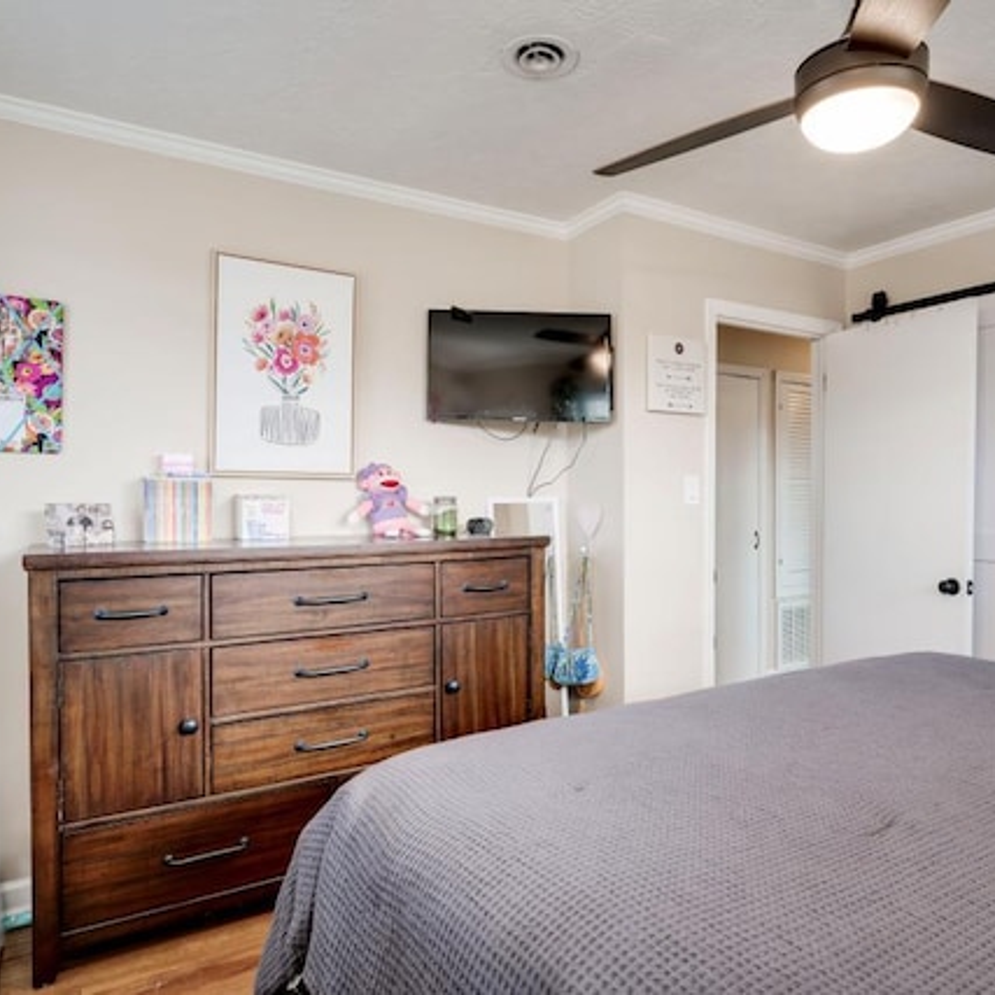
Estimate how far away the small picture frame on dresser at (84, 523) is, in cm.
213.3
